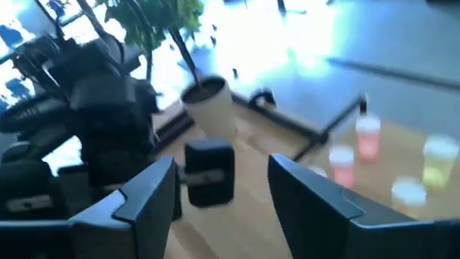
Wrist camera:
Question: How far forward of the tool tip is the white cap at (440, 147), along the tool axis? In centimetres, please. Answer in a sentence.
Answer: The along-axis distance from the fingertips to the white cap at (440, 147) works out to 15.7 centimeters.

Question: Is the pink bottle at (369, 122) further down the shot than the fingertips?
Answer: No.

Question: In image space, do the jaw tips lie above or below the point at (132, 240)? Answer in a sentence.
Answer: The jaw tips appear above the point at (132, 240) in the 2D image.

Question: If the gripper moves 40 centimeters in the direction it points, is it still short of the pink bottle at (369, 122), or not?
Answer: no

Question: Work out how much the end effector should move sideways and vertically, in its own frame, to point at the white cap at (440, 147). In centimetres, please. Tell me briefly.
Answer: You'd move 24.3 centimeters right and 7.1 centimeters down.

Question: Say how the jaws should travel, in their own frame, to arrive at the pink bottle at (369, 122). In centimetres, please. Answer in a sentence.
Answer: Move the gripper 20.4 centimeters right, 6.8 centimeters down and 22.1 centimeters forward.

